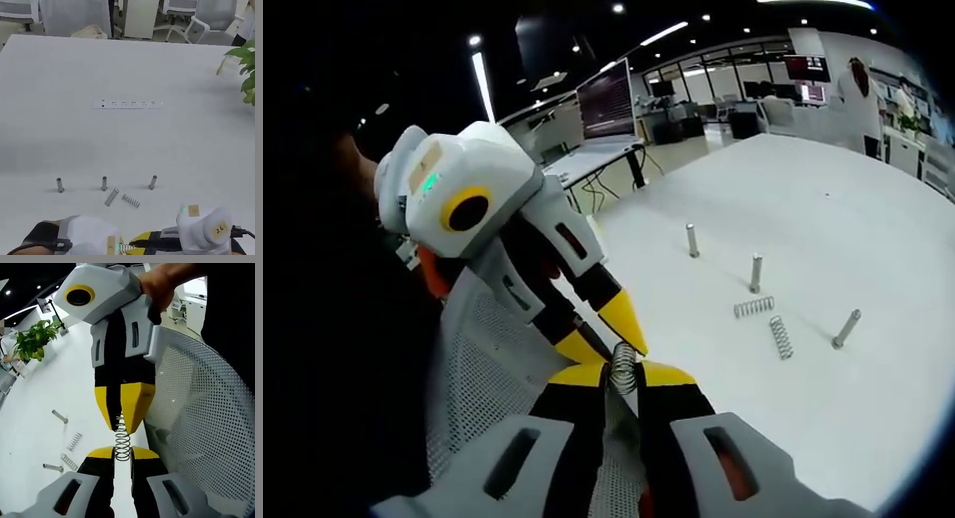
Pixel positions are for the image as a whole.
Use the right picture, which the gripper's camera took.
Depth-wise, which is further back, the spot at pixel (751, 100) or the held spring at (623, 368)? spot at pixel (751, 100)
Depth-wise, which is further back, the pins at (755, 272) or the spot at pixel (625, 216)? spot at pixel (625, 216)
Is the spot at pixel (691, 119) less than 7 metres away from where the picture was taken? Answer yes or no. yes
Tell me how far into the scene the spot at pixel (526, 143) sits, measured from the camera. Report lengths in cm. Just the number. 504.5
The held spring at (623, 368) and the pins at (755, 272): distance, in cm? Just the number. 21.3
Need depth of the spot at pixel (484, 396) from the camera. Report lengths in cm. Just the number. 16.2
